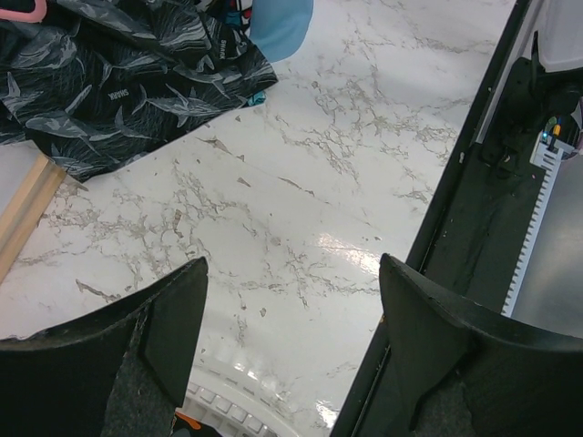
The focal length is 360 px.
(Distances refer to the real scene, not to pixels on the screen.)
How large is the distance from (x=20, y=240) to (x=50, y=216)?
44mm

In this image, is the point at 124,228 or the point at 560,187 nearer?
the point at 124,228

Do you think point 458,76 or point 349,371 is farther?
point 458,76

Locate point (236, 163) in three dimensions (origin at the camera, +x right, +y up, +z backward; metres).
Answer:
(-0.084, 0.079, -0.499)

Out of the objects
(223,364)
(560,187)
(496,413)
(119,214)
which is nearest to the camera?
(496,413)

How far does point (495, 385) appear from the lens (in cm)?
6.2

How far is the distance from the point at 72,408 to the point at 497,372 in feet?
0.245

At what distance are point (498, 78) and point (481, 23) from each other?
0.350 feet

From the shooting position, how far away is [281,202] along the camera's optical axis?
490 mm

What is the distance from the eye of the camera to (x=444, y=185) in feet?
1.698

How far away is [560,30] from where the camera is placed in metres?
0.362

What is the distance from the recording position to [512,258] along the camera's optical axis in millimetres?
489

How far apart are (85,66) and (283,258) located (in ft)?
1.152

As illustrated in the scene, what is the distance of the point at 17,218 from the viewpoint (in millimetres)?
427

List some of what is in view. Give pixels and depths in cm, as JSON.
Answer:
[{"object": "table", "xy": [346, 164], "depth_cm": 51.0}]

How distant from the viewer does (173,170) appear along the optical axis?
49.1 centimetres

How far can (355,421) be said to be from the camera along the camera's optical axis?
0.432m

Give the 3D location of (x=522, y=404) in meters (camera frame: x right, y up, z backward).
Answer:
(0.037, -0.030, -0.058)
